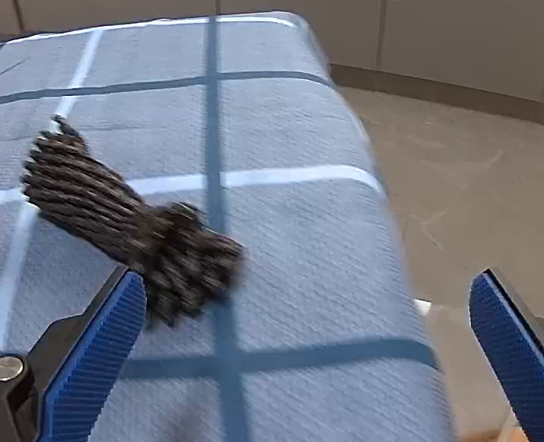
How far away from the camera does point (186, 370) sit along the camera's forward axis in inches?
6.88

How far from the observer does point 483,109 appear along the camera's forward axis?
1.08m

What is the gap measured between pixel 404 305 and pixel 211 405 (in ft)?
0.30

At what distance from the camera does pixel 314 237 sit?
218 millimetres

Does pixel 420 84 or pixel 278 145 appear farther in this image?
pixel 420 84

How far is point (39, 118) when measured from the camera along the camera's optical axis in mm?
293

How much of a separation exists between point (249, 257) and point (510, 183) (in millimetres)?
894

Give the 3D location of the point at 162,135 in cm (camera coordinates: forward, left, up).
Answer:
(27.6, 6.7, 5.1)

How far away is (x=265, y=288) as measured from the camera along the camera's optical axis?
19.9cm

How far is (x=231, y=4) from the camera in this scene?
110.0cm

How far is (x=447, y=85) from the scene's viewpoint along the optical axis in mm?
1069

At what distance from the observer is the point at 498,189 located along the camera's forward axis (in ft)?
3.02

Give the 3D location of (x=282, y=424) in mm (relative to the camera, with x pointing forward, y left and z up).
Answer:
(158, -3, -74)

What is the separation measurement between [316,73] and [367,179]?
0.12 meters

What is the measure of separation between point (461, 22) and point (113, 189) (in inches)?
38.66

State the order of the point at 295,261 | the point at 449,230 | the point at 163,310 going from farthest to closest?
the point at 449,230
the point at 295,261
the point at 163,310

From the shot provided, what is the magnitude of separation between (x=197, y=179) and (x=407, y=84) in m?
0.99

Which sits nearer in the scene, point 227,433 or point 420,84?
point 227,433

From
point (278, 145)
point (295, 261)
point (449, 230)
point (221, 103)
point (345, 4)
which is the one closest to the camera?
point (295, 261)

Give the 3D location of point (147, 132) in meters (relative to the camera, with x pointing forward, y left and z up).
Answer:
(0.278, 0.077, 0.052)

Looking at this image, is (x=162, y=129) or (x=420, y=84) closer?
(x=162, y=129)

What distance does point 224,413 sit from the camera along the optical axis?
0.532 ft

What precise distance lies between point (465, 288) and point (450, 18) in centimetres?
60.4
